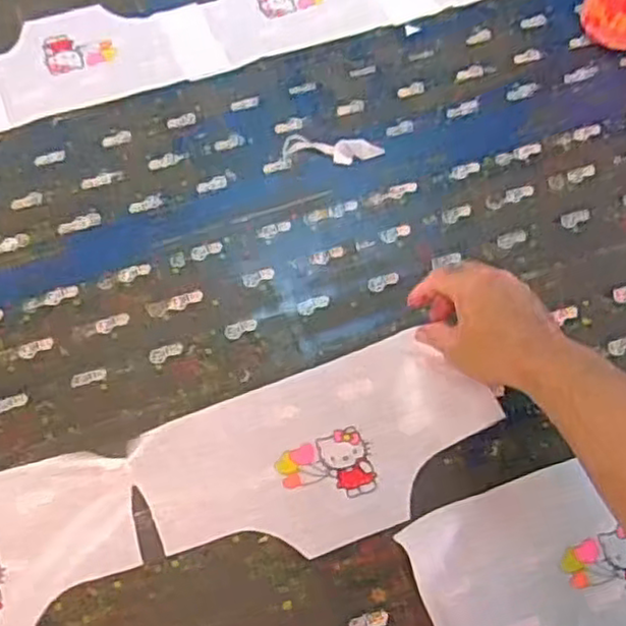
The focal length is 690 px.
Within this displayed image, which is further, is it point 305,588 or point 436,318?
point 436,318

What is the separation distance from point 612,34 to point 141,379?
0.693 metres

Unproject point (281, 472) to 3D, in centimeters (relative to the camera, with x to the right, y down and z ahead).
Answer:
(-2.9, 14.4, 60.1)

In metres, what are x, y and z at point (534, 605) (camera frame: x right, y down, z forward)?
(0.185, 0.243, 0.550)

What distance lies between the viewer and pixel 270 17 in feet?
3.117

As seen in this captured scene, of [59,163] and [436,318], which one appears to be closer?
[436,318]

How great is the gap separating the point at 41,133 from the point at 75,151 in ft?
0.175

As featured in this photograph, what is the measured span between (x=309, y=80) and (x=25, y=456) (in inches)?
21.75

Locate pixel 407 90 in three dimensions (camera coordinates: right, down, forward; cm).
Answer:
(10.9, -25.2, 89.3)

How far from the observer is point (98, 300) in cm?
69.5

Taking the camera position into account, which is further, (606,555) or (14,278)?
(14,278)

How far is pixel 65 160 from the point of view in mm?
803

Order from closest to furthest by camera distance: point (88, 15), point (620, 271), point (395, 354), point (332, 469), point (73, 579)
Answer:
point (73, 579)
point (332, 469)
point (395, 354)
point (620, 271)
point (88, 15)

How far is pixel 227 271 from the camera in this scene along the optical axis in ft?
2.374

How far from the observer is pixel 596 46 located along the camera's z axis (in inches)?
36.81

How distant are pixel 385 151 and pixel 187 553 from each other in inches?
19.73

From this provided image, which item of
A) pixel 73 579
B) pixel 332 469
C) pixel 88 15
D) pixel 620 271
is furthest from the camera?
pixel 88 15

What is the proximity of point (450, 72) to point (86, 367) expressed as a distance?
0.565 m

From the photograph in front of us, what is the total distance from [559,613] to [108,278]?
1.727ft

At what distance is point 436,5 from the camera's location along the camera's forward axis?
3.189 feet

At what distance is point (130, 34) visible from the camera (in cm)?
92.9

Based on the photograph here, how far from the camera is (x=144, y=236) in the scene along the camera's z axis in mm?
748

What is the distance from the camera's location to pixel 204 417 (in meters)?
0.616
